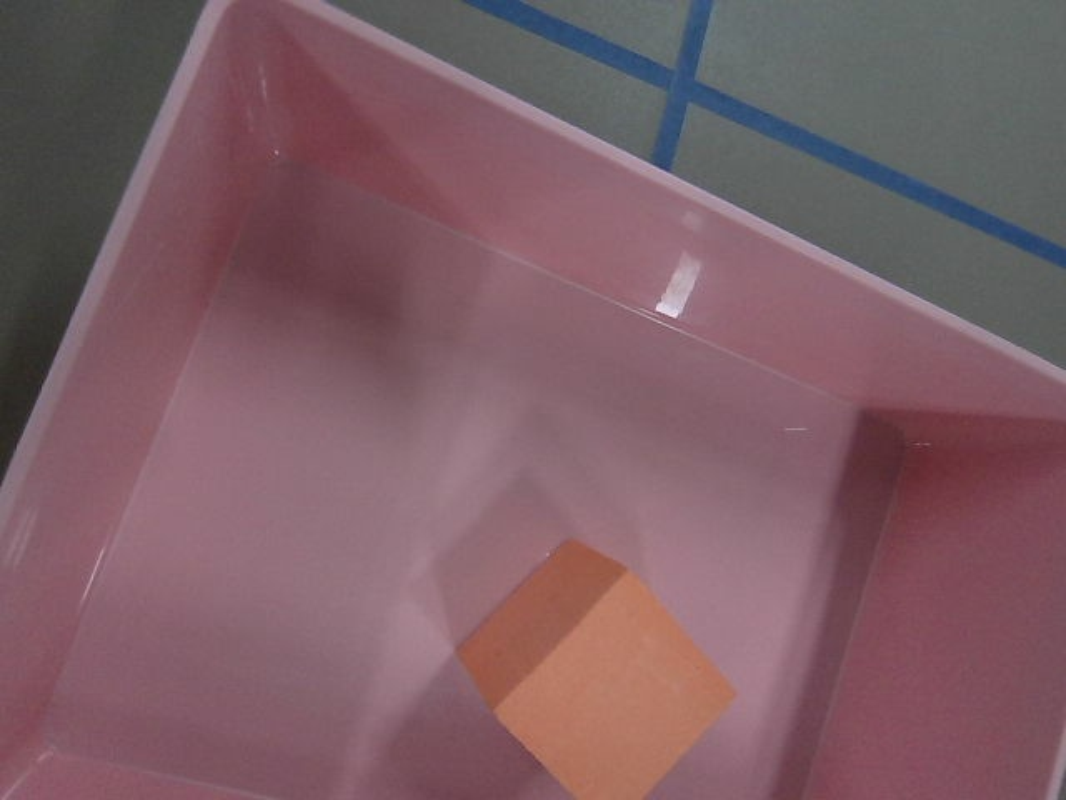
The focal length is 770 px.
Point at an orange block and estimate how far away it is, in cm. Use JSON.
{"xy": [583, 665], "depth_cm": 24.9}
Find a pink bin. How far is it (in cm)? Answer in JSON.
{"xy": [405, 337], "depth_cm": 29.5}
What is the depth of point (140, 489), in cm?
27.0
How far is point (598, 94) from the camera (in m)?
0.324
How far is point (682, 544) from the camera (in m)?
0.327
